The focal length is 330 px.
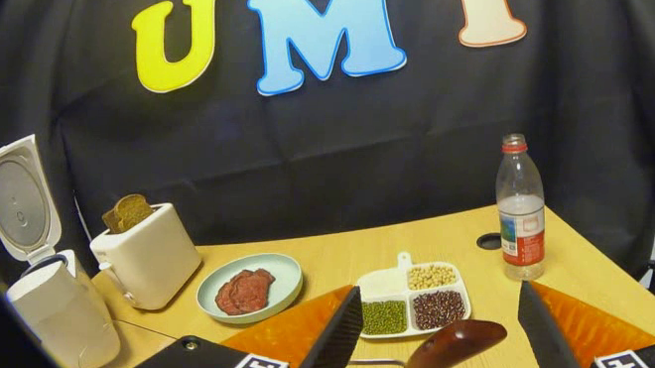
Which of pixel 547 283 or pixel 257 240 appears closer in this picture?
pixel 547 283

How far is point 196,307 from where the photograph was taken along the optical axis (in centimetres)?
51.4

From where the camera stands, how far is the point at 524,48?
0.526 meters

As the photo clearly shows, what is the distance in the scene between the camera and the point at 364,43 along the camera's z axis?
613 mm

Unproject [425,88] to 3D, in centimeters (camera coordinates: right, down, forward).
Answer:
(19.4, -22.4, 60.6)

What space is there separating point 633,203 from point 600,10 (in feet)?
1.695

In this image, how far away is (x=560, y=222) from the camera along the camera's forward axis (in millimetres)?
418

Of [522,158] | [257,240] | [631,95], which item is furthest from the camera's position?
[257,240]

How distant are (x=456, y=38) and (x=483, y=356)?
25.52 inches

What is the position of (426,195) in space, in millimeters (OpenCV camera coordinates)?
(211, 31, 662)

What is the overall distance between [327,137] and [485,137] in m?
0.339

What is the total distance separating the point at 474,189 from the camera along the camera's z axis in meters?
0.633

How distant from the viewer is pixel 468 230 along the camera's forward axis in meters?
0.509

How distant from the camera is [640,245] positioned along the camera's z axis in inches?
16.88

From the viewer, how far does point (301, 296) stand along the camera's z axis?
0.479m

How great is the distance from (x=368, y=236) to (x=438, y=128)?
289 mm

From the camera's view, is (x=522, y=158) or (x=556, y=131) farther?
(x=556, y=131)

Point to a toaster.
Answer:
(147, 267)
